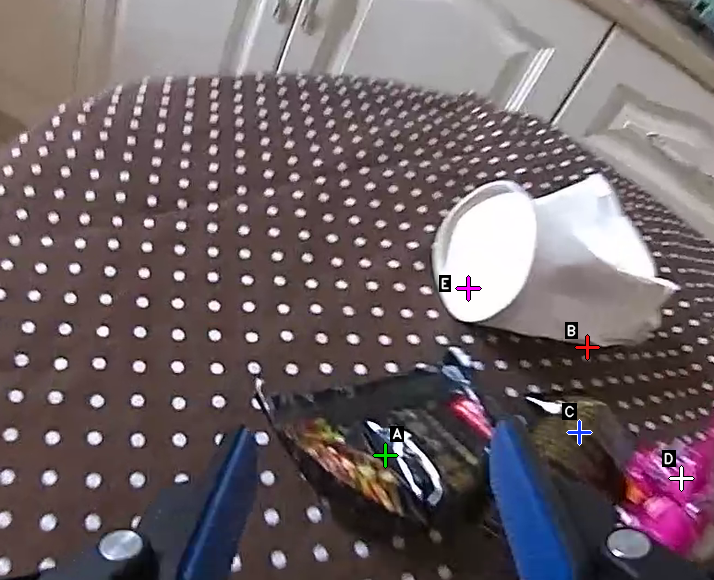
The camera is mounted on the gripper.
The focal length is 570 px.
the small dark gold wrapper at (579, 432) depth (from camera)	0.179 m
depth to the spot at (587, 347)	0.233 m
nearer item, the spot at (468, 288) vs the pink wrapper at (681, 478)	The pink wrapper at (681, 478)
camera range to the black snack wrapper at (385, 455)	0.158 m
